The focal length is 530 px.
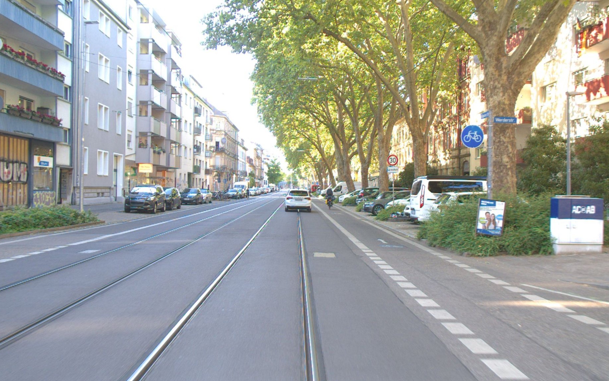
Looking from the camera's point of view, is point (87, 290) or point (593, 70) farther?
point (593, 70)

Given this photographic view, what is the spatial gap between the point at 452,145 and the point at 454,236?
148 ft

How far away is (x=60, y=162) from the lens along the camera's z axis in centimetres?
3393

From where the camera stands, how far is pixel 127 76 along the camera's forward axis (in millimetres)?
46933

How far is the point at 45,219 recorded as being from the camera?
1953 centimetres

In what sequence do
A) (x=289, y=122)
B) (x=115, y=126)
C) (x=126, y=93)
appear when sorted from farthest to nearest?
(x=289, y=122), (x=126, y=93), (x=115, y=126)

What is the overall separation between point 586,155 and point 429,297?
20986 mm

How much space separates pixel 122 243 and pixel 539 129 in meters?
26.6

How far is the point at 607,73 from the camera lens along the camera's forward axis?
29.8m

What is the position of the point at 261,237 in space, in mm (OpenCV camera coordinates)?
(-1315, 1351, 16224)

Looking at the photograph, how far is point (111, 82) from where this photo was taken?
42.6m

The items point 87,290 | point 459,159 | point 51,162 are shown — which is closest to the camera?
point 87,290

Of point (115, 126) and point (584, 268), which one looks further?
point (115, 126)

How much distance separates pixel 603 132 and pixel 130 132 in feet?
125

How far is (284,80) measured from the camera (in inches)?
1704

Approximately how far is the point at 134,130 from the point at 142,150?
180 centimetres

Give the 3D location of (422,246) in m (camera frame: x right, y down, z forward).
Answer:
(3.30, 1.50, 14.92)

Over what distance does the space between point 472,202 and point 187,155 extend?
6089 centimetres

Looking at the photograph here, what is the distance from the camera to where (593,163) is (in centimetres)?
2586

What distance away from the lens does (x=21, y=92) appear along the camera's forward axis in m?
30.7

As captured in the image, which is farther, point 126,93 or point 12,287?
point 126,93

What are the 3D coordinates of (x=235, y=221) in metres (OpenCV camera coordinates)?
(-3.02, 1.29, 23.42)

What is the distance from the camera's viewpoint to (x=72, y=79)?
117ft
